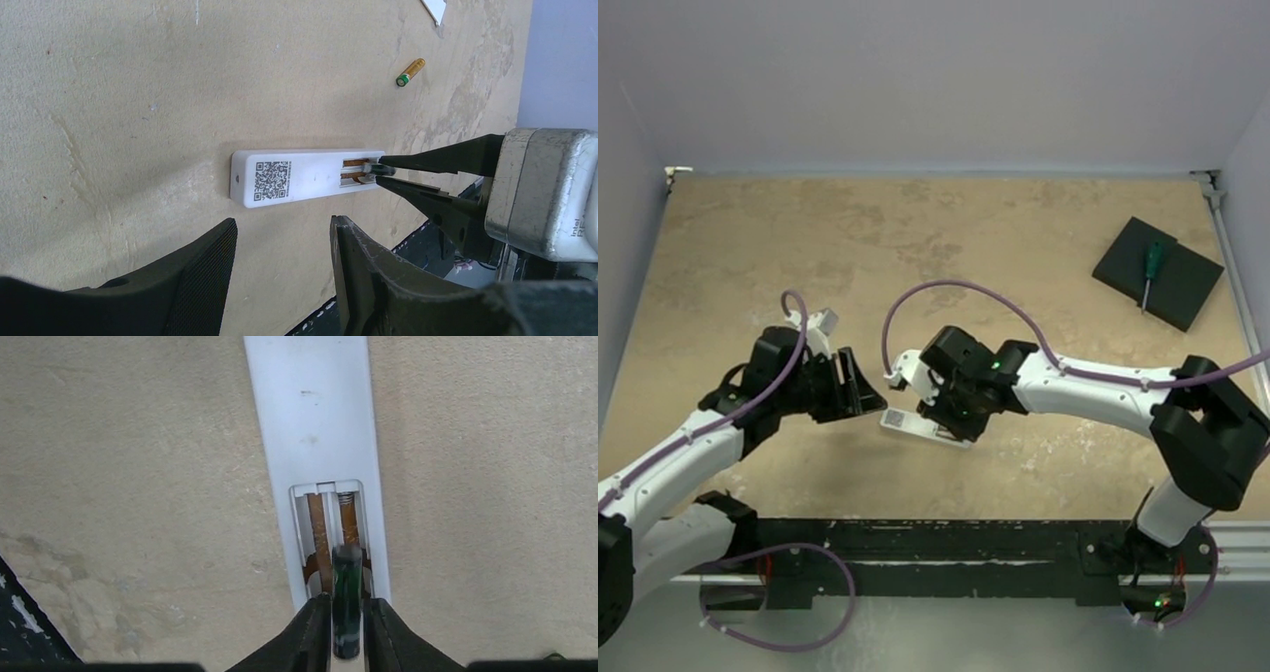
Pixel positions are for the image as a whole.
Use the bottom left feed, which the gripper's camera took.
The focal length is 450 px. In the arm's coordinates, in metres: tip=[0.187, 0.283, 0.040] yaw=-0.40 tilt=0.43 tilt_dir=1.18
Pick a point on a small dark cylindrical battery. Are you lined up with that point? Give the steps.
Small dark cylindrical battery: at (346, 593)
Where the gripper would land: (348, 595)
Error right in the picture ≈ 0.000 m
Error up in the picture ≈ 0.004 m
Picture right, in the arm's axes = (cos(yaw), sin(yaw)) = (cos(-0.40), sin(-0.40)) = (0.921, -0.389)
Picture up, in the arm's axes = (-sin(yaw), cos(yaw)) = (0.389, 0.921)
Move = error right · picture right + error up · picture up = 0.000 · (0.921, -0.389) + 0.004 · (0.389, 0.921) = (0.002, 0.004) m
Target = tip + move = (0.187, 0.283) + (0.002, 0.004) = (0.189, 0.287) m
Distance to move = √(0.002² + 0.004²) = 0.004 m
Lined up (within 0.02 m)? 0.004 < 0.02, so yes
